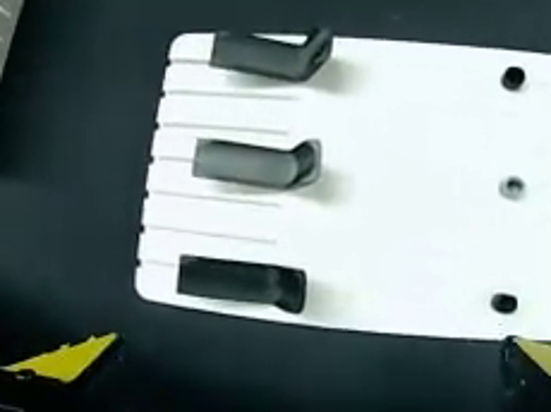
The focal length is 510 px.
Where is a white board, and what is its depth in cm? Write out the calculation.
Location: (401, 190)
Opposite edges: (394, 334), (420, 43)
Span in the image = √((420 − 394)² + (334 − 43)²) = 292 px
True span ≈ 15.9 cm
Depth = focal length × true span / span in the image = 510 × 15.9 / 292 = 27.8 cm
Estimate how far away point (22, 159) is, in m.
0.306
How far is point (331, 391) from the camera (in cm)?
25.3
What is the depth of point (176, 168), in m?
0.280
